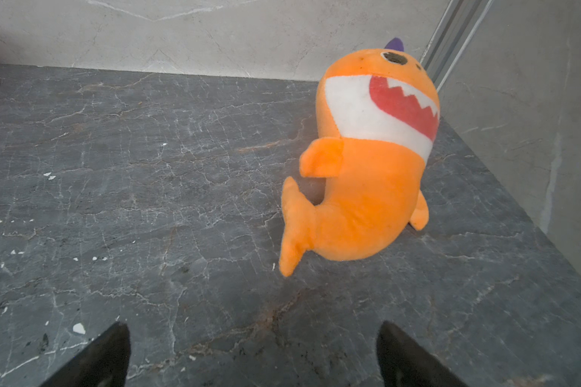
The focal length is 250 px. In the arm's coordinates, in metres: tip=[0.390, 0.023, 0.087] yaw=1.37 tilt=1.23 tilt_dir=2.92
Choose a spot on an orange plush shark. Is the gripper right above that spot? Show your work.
Orange plush shark: pixel (368, 159)
Going straight down, the gripper lands at: (244, 377)
Error right in the image ~ 0.090 m
Error up in the image ~ 0.120 m
Image right, in the arm's axes = (cos(yaw), sin(yaw)) = (cos(1.37), sin(1.37)) = (0.199, 0.980)
Image up, in the arm's axes = (-sin(yaw), cos(yaw)) = (-0.980, 0.199)
Move = error right * image right + error up * image up = 0.090 * (0.199, 0.980) + 0.120 * (-0.980, 0.199) = (-0.100, 0.112) m
Target = tip + move = (0.390, 0.023) + (-0.100, 0.112) = (0.290, 0.135) m
Distance to move = sqrt((-0.100)**2 + 0.112**2) = 0.150 m
Lined up (within 0.02 m)? 0.150 >= 0.02, so no
